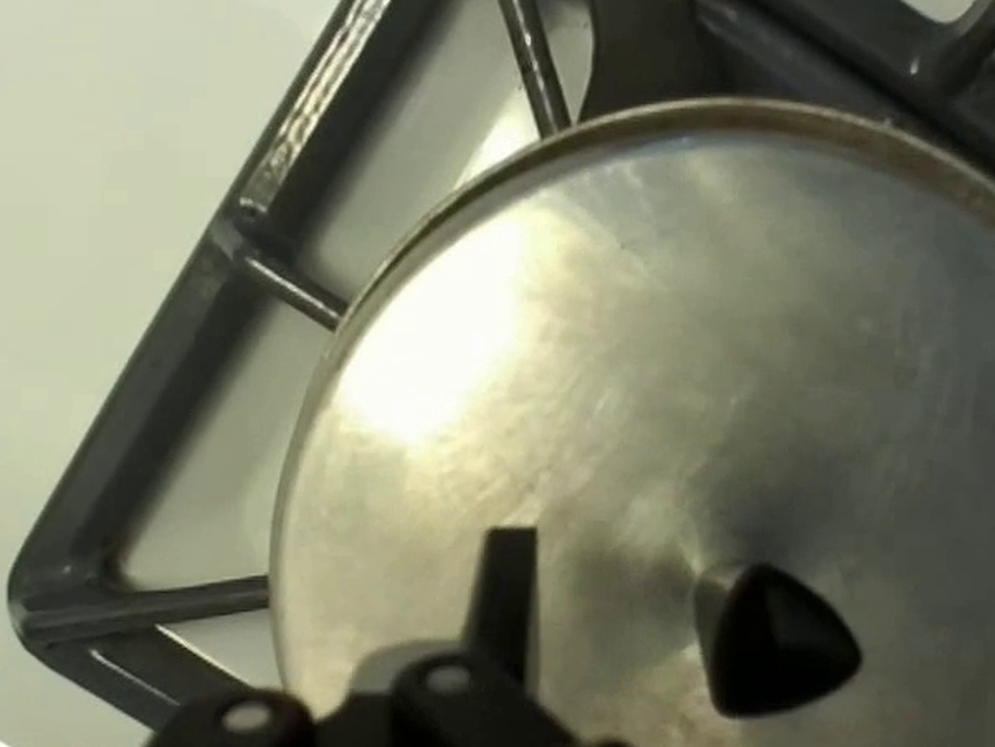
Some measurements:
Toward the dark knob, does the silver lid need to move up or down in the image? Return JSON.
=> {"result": "down"}
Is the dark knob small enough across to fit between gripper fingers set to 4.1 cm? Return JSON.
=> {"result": true}
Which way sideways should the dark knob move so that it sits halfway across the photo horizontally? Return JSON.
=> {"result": "left"}
